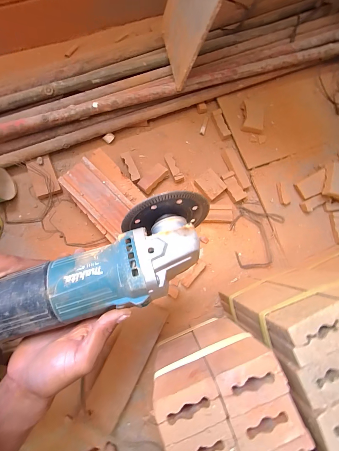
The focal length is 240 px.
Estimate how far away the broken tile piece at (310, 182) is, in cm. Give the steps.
Opposite edges: (295, 188), (325, 170)
Actual span ≈ 7.1 cm
Span in the image = √((325 - 295)² + (188 - 170)²) = 35 px
Depth = focal length × actual span / span in the image = 240 × 7.1 / 35 = 48.7 cm
